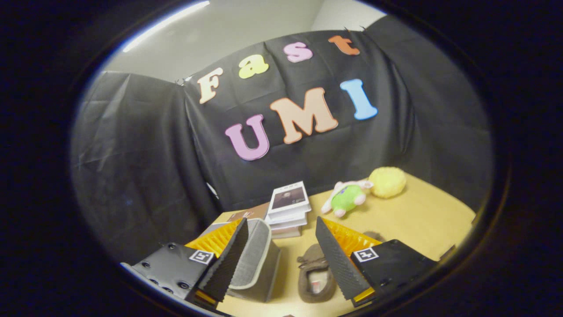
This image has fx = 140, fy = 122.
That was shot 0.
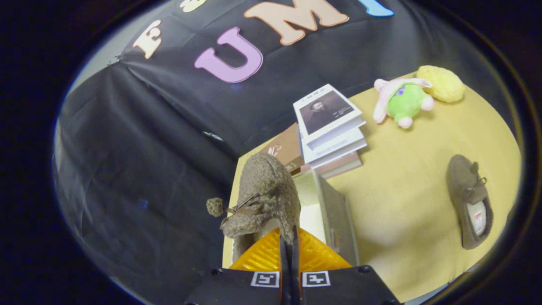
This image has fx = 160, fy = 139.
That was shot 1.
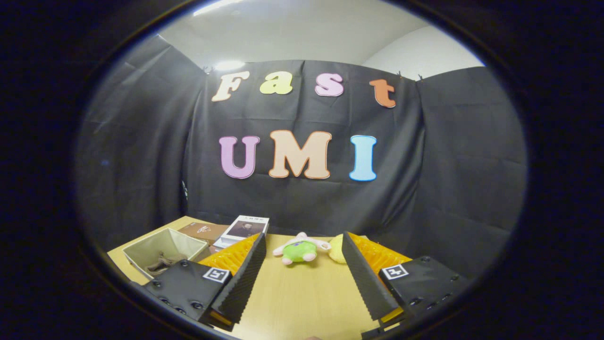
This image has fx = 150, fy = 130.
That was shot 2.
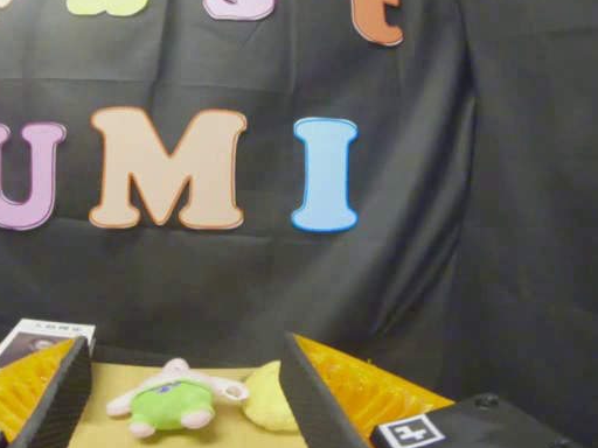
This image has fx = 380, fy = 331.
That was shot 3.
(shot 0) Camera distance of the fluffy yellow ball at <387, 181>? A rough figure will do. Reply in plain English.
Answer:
That's 482 millimetres.
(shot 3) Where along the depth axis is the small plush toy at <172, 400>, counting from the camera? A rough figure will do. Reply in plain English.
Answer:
The depth is 508 millimetres.
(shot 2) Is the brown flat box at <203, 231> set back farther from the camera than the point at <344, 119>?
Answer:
No
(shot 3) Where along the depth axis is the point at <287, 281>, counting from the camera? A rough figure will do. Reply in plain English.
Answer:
The camera is 969 millimetres from the point at <287, 281>.
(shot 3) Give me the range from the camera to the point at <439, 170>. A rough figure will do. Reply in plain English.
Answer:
1035 millimetres or so.
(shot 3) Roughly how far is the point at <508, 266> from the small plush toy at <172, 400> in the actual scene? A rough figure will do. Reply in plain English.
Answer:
They're about 869 millimetres apart.
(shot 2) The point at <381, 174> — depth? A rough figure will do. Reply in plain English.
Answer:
Around 894 millimetres.
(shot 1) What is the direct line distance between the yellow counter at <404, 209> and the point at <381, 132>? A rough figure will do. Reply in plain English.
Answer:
The distance is about 260 millimetres.
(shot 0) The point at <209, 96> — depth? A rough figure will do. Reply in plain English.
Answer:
894 millimetres, roughly.
